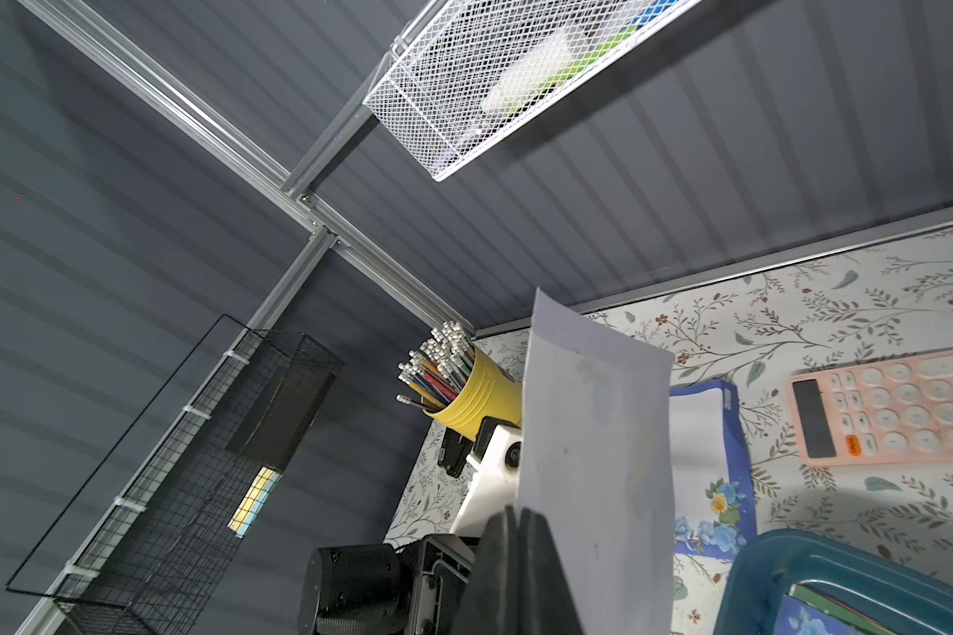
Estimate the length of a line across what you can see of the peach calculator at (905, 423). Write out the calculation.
True size ≈ 8.6 cm
Endpoints: (899, 358), (910, 463)
Size in the image = √((910 − 899)² + (463 − 358)²) = 106 px
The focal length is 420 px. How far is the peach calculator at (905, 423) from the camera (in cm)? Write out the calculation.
Distance = focal length × true size ÷ size in the image = 420 × 8.6 ÷ 106 = 34.1 cm
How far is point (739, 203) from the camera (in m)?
0.532
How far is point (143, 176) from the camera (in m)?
0.636
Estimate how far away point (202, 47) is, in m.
0.592
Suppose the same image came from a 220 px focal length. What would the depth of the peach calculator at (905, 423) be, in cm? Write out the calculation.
Distance = focal length × true size ÷ size in the image = 220 × 8.6 ÷ 106 = 17.8 cm
